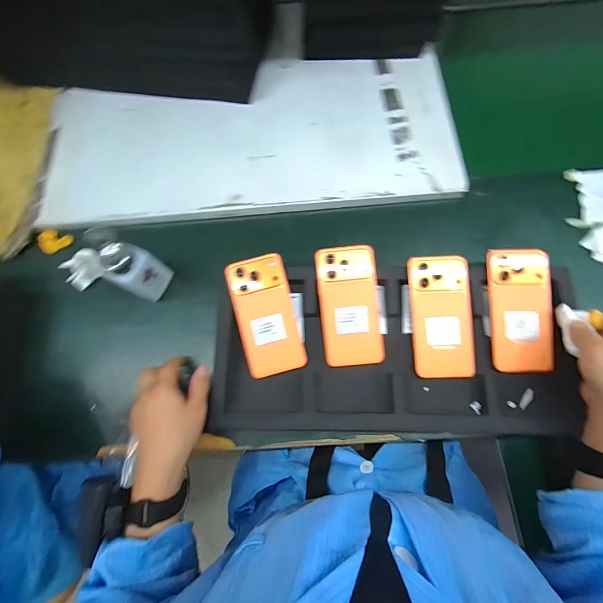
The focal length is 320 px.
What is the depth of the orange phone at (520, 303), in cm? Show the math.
Opposite edges: (517, 249), (525, 372)
Real size parallel to the image plane ≈ 16.6 cm
Size in pixels = √((525 - 517)² + (372 - 249)²) = 123 px
Distance = focal length · real size / size in pixels = 320 · 16.6 / 123 = 43.2 cm
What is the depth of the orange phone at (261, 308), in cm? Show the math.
Opposite edges: (251, 258), (282, 373)
Real size parallel to the image plane ≈ 16.4 cm
Size in pixels = √((282 - 251)² + (373 - 258)²) = 119 px
Distance = focal length · real size / size in pixels = 320 · 16.4 / 119 = 44.1 cm
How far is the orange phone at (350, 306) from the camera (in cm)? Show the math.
Opposite edges: (343, 246), (355, 366)
Real size parallel to the image plane ≈ 16.5 cm
Size in pixels = √((355 - 343)² + (366 - 246)²) = 121 px
Distance = focal length · real size / size in pixels = 320 · 16.5 / 121 = 43.6 cm
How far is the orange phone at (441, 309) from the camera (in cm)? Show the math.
Opposite edges: (438, 255), (447, 378)
Real size parallel to the image plane ≈ 16.6 cm
Size in pixels = √((447 - 438)² + (378 - 255)²) = 123 px
Distance = focal length · real size / size in pixels = 320 · 16.6 / 123 = 43.2 cm
